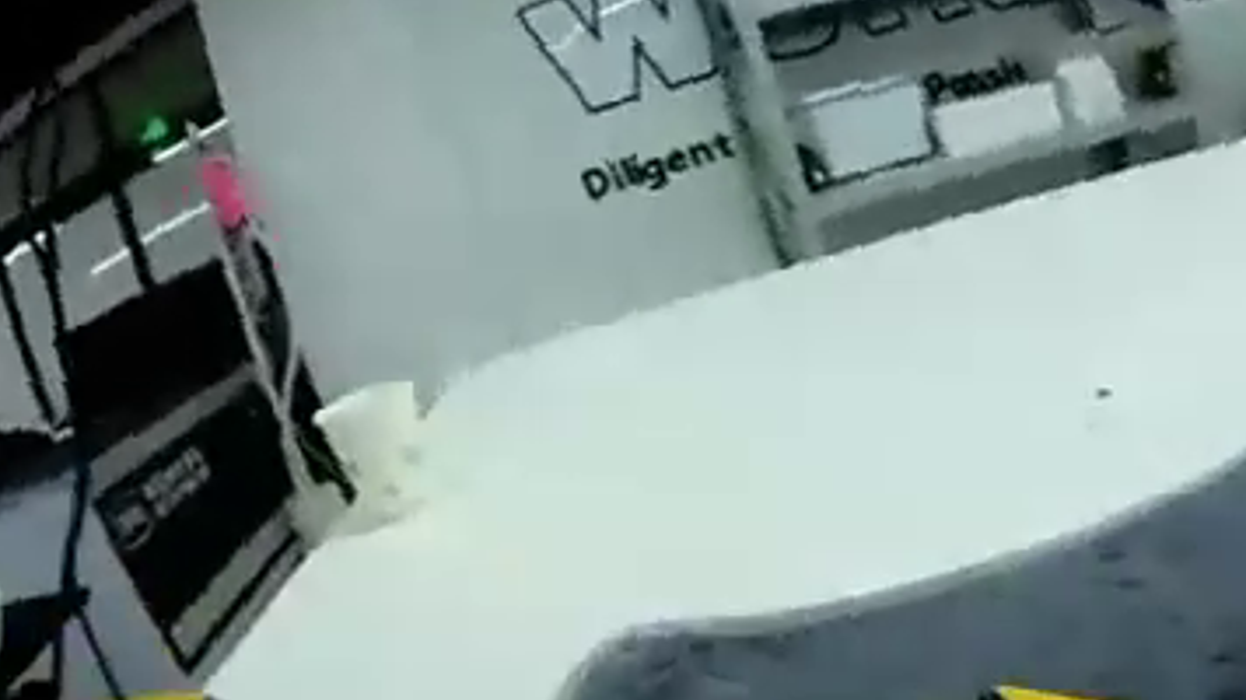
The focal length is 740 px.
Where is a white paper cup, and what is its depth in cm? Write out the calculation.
Pixel: (376, 425)
Endpoints: (358, 389), (412, 507)
Span in pixels = √((412 − 358)² + (507 − 389)²) = 130 px
True span ≈ 8.7 cm
Depth = focal length × true span / span in pixels = 740 × 8.7 / 130 = 49.5 cm
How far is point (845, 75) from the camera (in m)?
2.35
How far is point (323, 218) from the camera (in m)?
2.38
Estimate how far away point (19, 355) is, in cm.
306.4
